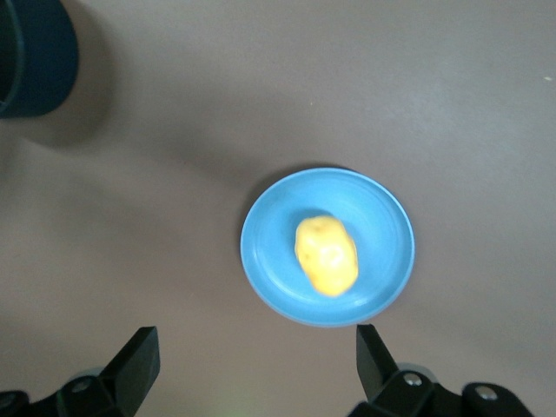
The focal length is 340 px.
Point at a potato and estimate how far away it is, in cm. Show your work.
Position in the image: (326, 254)
Edge pixels: (309, 218), (345, 290)
Span in pixels = √((345 - 309)² + (290 - 218)²) = 80 px
Physical span ≈ 9.0 cm
Depth = focal length · physical span / span in pixels = 340 · 9.0 / 80 = 38.2 cm
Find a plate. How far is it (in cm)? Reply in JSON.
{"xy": [270, 261], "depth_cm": 41.0}
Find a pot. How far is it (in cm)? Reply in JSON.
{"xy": [30, 56], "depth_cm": 30.6}
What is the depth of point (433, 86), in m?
0.338
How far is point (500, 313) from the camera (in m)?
0.403
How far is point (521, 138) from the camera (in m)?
0.342
